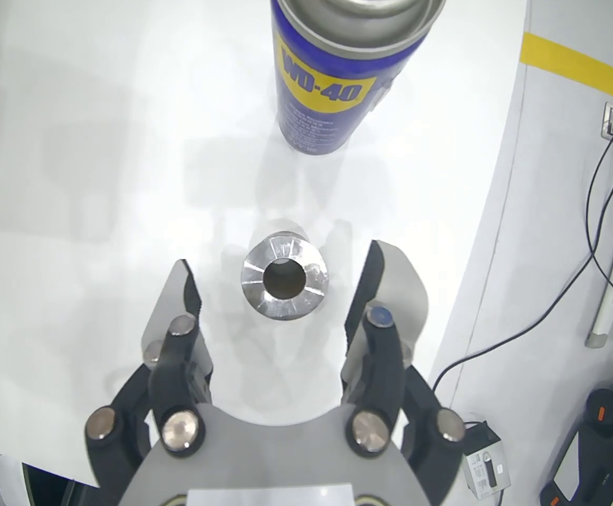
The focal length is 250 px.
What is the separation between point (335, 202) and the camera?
15.2 cm

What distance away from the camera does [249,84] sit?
13.9 centimetres

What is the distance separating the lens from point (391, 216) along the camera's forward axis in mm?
155

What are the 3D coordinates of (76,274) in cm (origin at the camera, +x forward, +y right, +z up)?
(14.9, -14.5, -1.4)

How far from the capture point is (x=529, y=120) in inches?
31.19

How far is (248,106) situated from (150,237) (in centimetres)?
9.8

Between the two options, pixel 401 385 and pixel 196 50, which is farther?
pixel 196 50

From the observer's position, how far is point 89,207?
144 mm

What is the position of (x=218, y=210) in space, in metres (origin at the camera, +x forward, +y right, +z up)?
(0.149, -0.052, 0.025)

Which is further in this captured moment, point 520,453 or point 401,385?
point 520,453

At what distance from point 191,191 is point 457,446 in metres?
0.16

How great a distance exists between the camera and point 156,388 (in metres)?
0.06

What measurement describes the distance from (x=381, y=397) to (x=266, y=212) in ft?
0.36

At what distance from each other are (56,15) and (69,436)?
0.28 metres

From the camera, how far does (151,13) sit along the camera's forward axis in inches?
5.07

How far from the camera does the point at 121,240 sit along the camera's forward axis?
14.8 cm

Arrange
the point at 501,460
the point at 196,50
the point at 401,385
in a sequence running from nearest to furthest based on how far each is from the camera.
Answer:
the point at 401,385 < the point at 196,50 < the point at 501,460
